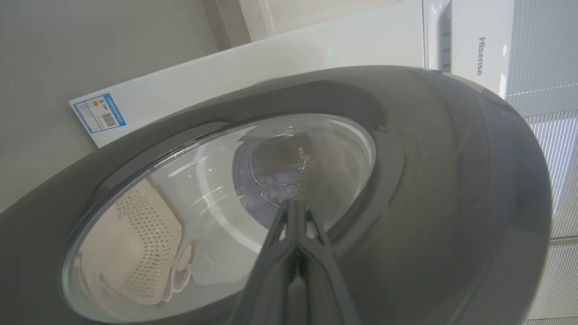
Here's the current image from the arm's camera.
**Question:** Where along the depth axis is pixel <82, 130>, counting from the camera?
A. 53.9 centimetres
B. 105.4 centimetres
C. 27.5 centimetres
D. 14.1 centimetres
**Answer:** A

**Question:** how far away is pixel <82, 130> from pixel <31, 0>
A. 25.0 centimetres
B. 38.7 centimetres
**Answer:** A

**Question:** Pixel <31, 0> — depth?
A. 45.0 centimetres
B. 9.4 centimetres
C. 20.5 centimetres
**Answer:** A

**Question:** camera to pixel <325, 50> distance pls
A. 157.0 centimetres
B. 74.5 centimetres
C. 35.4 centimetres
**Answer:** C

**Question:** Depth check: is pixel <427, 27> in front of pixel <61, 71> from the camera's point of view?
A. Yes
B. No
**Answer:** A

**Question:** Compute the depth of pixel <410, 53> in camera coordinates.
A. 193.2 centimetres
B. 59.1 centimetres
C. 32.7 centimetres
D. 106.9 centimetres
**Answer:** C

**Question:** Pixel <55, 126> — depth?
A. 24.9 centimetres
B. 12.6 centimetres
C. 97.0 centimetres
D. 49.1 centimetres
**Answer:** D

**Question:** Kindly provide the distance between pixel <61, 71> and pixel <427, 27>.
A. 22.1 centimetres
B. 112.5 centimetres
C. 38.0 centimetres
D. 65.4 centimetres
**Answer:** D

